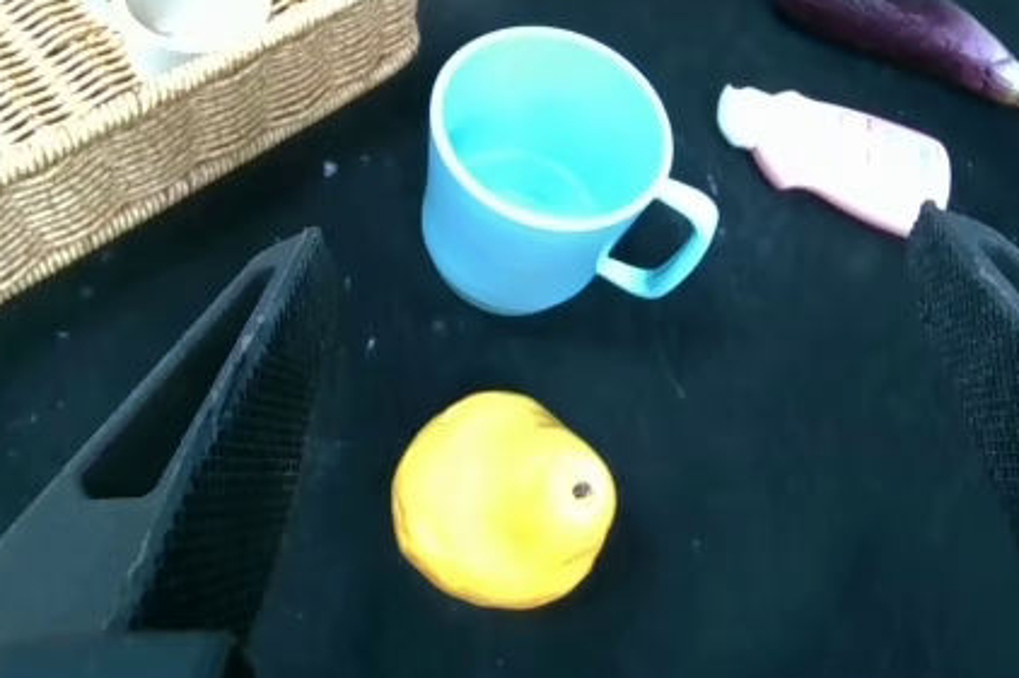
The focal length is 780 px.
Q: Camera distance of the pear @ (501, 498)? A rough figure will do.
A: 23 centimetres.
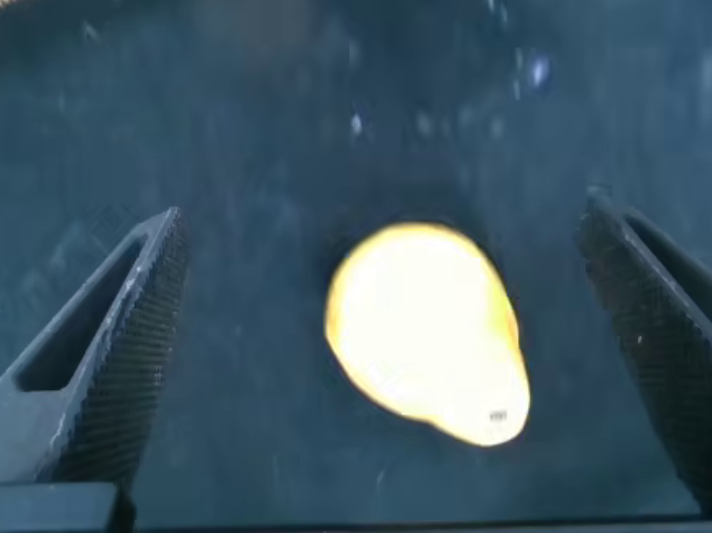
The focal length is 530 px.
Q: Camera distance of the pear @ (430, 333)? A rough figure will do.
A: 16 centimetres.
